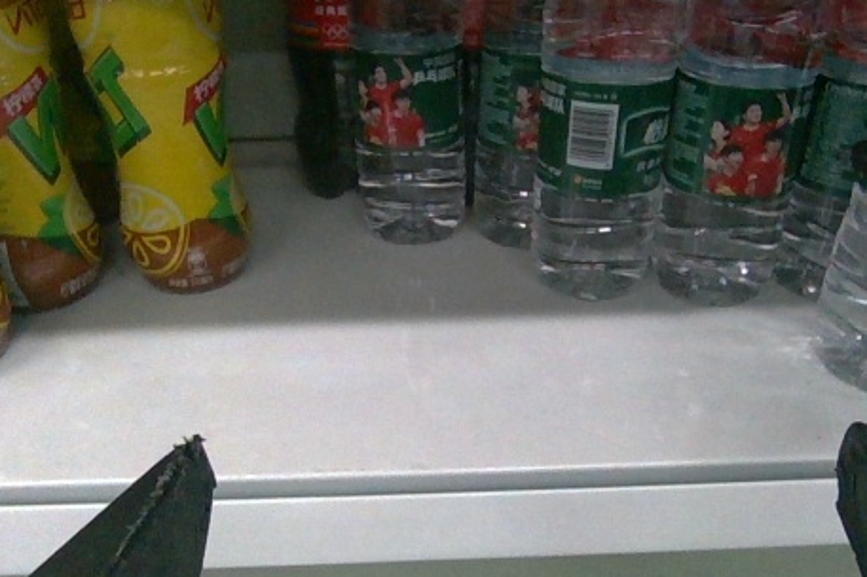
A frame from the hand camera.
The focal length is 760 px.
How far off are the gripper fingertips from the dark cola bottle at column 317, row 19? 40.5 cm from the fingertips.
